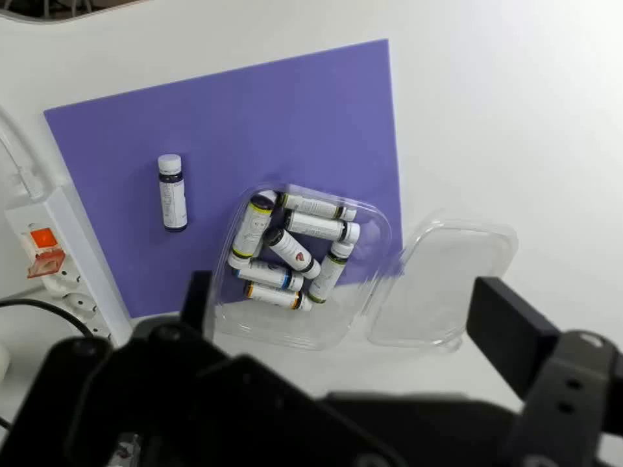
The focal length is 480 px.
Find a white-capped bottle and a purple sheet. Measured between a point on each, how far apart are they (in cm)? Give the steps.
White-capped bottle: pixel (306, 224), depth ≈ 48.3 cm
Purple sheet: pixel (286, 120), depth ≈ 45.6 cm
Difference in the image plane ≈ 10.1 cm
Depth difference = 48.3 - 45.6 = 2.7 cm
Distance = sqrt(difference in the image plane^2 + depth difference^2) = sqrt(10.1^2 + 2.7^2) = 10.5 cm
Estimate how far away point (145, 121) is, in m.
0.457
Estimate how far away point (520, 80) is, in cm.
44.0
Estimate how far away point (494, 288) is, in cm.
14.4
